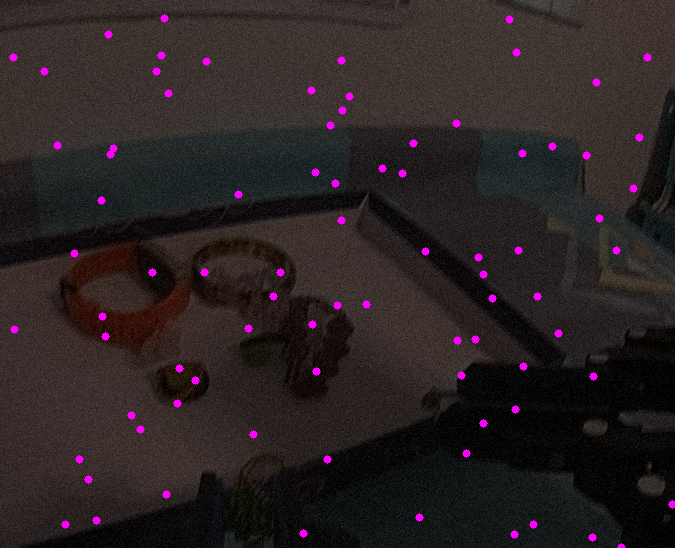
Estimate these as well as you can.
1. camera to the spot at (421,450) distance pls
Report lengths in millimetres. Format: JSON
{"value_mm": 228}
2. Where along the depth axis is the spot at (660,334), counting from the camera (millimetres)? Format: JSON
{"value_mm": 174}
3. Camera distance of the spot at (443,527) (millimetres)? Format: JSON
{"value_mm": 204}
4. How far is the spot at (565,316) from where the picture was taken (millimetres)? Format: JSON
{"value_mm": 356}
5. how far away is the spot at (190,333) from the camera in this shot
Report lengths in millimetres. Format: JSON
{"value_mm": 270}
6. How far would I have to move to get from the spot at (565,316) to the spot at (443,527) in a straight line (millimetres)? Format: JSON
{"value_mm": 204}
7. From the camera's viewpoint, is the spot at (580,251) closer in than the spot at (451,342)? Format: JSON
{"value": false}
